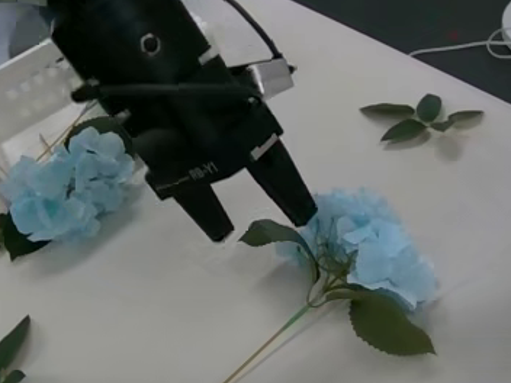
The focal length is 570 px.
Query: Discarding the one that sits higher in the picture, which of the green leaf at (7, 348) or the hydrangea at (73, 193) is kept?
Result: The green leaf.
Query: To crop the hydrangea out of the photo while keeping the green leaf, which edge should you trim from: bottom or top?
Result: Top.
